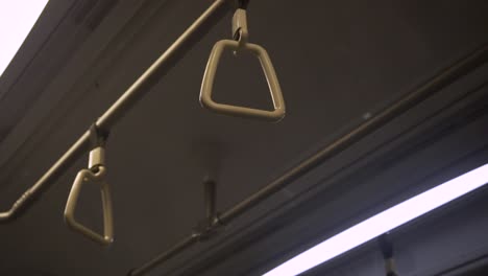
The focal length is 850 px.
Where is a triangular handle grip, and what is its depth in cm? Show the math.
Position in the image: (236, 109)
Endpoints: (209, 58), (284, 114)
Size in the image = √((284 − 209)² + (114 − 58)²) = 94 px
Real size ≈ 14.2 cm
Distance from the camera = focal length × real size / size in the image = 850 × 14.2 / 94 = 128.4 cm
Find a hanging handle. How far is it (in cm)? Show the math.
Position in the image: (94, 179)
Endpoints: (92, 239), (95, 124)
Size in the image = √((95 − 92)² + (239 − 124)²) = 115 px
Real size ≈ 20.8 cm
Distance from the camera = focal length × real size / size in the image = 850 × 20.8 / 115 = 153.7 cm
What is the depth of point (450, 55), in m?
1.92
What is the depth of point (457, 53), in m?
1.92
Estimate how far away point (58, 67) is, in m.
1.97
